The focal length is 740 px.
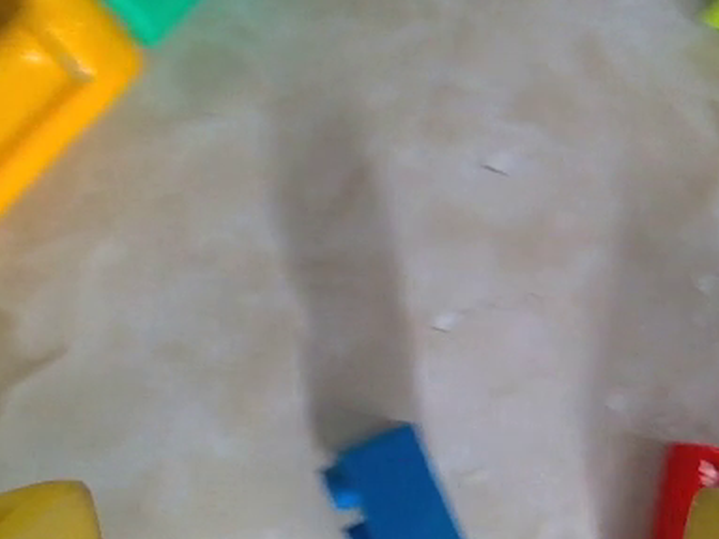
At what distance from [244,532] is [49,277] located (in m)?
0.087

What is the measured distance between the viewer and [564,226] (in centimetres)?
22.2

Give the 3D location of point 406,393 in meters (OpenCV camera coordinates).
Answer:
(0.013, 0.035, 0.208)

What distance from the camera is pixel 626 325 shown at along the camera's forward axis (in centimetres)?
21.7

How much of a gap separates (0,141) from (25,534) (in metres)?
0.122

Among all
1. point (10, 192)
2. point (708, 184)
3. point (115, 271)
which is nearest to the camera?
point (10, 192)

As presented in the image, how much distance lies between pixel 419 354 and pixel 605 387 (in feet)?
0.183

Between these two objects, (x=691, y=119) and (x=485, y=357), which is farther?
(x=691, y=119)

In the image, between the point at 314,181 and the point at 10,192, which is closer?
the point at 10,192

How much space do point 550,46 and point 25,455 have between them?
0.637 feet

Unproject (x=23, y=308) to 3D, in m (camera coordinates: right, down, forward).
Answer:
(-0.090, 0.011, 0.202)

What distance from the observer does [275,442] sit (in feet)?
0.662

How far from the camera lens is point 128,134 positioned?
0.214 metres

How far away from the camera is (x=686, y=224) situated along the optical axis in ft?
0.740

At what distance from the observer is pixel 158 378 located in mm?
202

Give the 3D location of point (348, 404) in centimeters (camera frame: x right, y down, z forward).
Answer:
(-0.3, 3.7, 20.6)

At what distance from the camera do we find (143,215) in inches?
8.26

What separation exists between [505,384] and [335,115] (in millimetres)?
93

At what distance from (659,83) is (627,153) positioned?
0.028m

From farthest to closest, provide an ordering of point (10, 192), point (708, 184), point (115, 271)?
1. point (708, 184)
2. point (115, 271)
3. point (10, 192)

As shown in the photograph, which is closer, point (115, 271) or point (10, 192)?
point (10, 192)

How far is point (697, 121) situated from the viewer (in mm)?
233

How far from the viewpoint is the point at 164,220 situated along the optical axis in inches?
8.27
